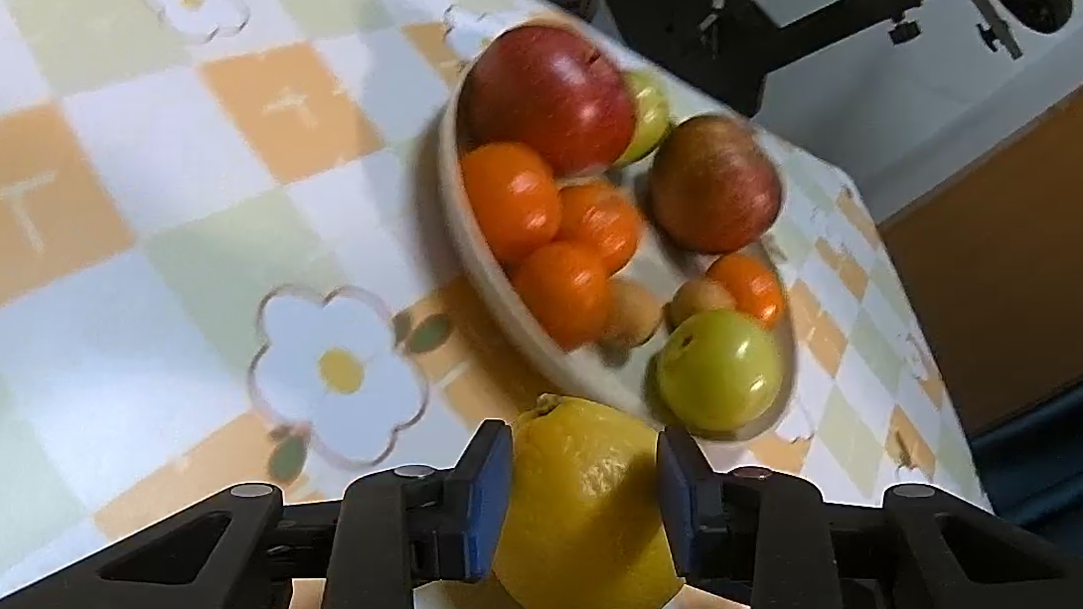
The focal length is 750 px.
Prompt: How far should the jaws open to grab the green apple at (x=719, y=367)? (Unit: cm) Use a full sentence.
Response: The width across the green apple at (x=719, y=367) works out to 4.6 cm.

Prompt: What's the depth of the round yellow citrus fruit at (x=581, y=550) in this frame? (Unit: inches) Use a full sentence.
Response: The camera sees the round yellow citrus fruit at (x=581, y=550) at a depth of 5.8 in.

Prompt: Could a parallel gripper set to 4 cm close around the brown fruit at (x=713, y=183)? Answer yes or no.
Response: No

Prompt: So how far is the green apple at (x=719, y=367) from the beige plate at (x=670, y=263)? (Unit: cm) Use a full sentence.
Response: From the green apple at (x=719, y=367) to the beige plate at (x=670, y=263) it is 8.8 cm.

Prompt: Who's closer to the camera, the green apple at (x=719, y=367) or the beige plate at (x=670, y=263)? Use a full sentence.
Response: In the comparison between the green apple at (x=719, y=367) and the beige plate at (x=670, y=263), the closer to the camera is the green apple.

